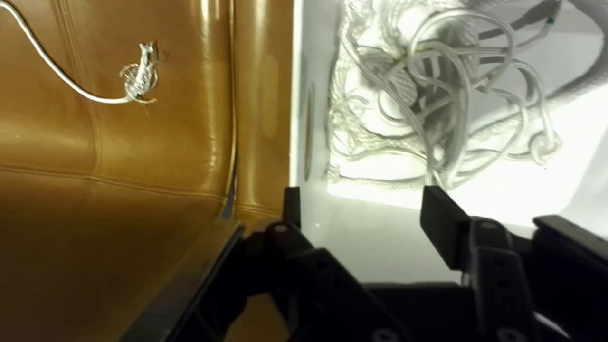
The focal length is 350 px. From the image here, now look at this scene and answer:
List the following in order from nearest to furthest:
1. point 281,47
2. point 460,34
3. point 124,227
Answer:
point 460,34 < point 281,47 < point 124,227

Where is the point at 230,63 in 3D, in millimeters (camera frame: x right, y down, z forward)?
(-85, -127, 408)

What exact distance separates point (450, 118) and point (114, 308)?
0.406m

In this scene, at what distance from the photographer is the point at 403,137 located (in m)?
0.408

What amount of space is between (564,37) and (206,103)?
388mm

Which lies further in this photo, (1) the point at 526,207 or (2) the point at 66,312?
(1) the point at 526,207

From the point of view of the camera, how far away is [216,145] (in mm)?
455

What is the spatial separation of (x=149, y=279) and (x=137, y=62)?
10.19 inches

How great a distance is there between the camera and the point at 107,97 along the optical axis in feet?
1.497

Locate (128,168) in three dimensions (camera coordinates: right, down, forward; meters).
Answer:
(-0.246, -0.004, 0.490)

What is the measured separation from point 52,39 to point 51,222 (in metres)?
0.233

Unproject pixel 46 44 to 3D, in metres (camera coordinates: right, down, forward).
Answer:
(-0.323, -0.160, 0.438)

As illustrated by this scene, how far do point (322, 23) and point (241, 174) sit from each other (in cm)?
22.7

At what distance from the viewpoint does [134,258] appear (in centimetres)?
40.1

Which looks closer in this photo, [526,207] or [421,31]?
[421,31]

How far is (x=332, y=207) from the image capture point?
0.444 meters

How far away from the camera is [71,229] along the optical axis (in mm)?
446

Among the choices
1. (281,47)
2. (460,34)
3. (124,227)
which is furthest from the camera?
(124,227)

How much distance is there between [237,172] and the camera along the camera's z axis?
471 mm

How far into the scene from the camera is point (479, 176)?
0.414 m

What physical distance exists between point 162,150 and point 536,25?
0.451 meters

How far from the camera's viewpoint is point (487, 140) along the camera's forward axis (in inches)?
15.46

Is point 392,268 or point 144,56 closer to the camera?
point 392,268
